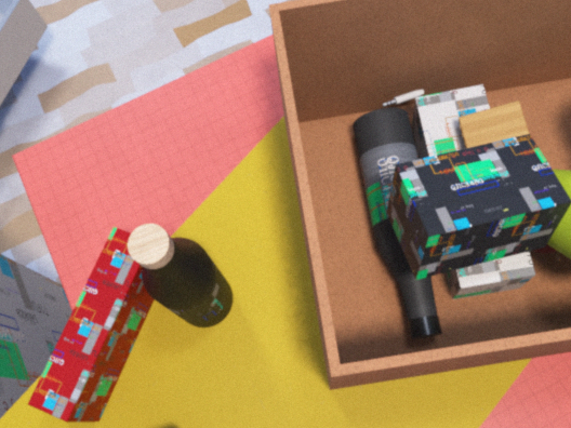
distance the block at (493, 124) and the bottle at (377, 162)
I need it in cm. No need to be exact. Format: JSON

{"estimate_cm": 12}

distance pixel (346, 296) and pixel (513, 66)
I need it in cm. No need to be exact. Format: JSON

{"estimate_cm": 30}

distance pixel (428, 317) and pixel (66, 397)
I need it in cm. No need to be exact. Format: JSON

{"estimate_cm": 34}

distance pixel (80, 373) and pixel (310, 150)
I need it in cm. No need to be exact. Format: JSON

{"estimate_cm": 33}

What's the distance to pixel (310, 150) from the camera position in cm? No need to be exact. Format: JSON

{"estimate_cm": 73}

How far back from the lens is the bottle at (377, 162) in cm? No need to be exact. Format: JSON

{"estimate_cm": 66}

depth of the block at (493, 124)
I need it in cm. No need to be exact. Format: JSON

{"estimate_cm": 62}

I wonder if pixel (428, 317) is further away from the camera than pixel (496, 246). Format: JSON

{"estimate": true}

